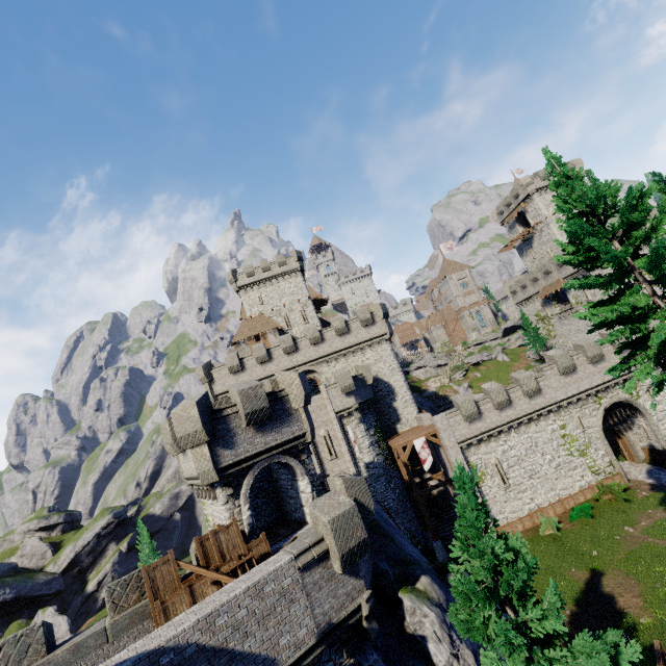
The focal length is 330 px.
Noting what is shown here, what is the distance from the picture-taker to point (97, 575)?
5191 cm

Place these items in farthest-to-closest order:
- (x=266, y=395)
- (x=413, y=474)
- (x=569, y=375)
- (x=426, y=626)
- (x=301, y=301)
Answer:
(x=301, y=301)
(x=413, y=474)
(x=569, y=375)
(x=266, y=395)
(x=426, y=626)

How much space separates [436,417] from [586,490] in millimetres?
13999

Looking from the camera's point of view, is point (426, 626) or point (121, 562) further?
point (121, 562)

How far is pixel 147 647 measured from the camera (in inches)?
344

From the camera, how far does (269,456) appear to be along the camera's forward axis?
637 inches

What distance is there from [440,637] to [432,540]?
1968cm

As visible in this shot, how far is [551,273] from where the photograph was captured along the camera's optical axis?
51.0m

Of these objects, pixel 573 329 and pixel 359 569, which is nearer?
pixel 359 569

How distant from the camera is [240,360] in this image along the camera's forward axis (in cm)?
3562

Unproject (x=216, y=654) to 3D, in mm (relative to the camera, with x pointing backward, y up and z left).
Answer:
(-9312, -8978, 3245)

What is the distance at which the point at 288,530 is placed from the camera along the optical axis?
56.9 ft

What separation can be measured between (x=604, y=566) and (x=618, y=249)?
20.1m

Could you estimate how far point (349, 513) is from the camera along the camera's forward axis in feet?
39.6

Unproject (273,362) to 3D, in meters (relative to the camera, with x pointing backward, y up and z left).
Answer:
(-35.69, -3.18, 6.41)

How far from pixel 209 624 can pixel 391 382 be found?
28526mm

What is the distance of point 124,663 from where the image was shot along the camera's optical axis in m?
8.41

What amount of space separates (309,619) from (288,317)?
4114 cm

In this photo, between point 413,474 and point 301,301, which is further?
point 301,301

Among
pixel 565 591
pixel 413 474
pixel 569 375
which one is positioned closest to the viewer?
pixel 565 591

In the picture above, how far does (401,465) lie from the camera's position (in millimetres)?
31516

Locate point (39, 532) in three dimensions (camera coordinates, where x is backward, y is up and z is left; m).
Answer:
(-56.97, -34.09, 50.29)

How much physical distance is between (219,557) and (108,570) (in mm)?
57683
